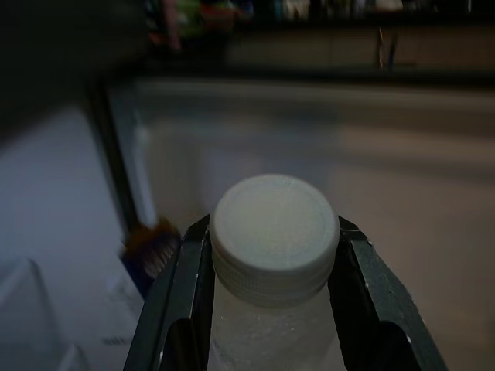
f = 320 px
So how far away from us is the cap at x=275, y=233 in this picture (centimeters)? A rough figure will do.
About 8 cm.
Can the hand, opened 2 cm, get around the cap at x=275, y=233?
No.
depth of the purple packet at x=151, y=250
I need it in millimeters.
About 199 mm.
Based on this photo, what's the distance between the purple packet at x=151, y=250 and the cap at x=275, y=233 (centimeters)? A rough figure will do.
About 14 cm.
